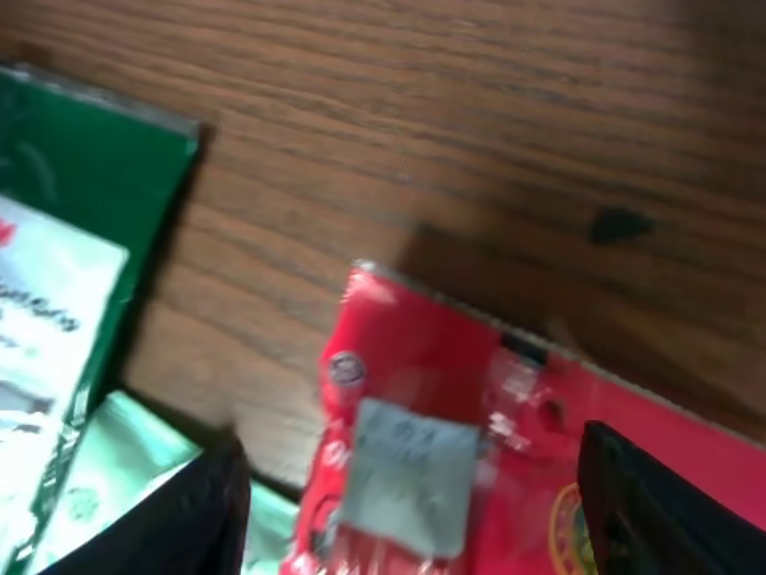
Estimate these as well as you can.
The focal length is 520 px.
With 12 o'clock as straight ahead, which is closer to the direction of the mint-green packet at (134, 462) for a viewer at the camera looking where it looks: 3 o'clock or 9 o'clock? 9 o'clock
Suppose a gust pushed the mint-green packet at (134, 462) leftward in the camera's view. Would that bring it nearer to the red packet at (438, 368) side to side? no
